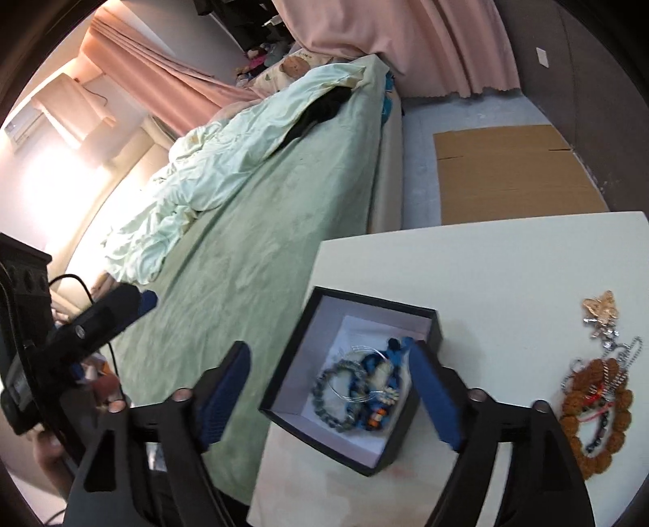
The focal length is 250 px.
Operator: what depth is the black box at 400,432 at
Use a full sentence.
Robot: From where the picture was taken, the black box at 400,432 is about 0.137 meters away.
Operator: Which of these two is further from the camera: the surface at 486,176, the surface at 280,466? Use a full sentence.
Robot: Looking at the surface at 486,176 and the surface at 280,466, the one further back is the surface at 486,176.
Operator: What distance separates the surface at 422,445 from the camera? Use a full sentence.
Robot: The surface at 422,445 has a depth from the camera of 0.148 meters.
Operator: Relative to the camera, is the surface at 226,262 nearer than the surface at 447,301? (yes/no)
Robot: no
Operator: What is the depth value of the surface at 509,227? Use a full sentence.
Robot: Measured from the camera, the surface at 509,227 is 0.193 meters away.
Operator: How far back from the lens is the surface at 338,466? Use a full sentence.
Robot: The surface at 338,466 appears at a camera distance of 0.167 meters.
